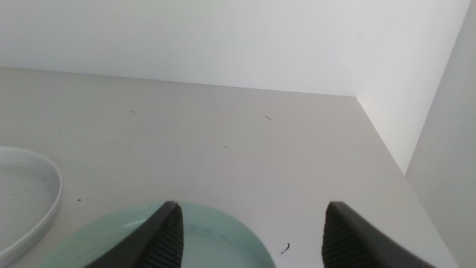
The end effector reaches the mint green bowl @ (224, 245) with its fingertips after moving 2.0 cm left, 13.2 cm down and 15.4 cm forward.
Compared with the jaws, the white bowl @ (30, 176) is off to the left.
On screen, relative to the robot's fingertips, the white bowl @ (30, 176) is higher.
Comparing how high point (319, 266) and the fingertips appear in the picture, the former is lower.
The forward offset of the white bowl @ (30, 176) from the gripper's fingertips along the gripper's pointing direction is 23.5 cm.
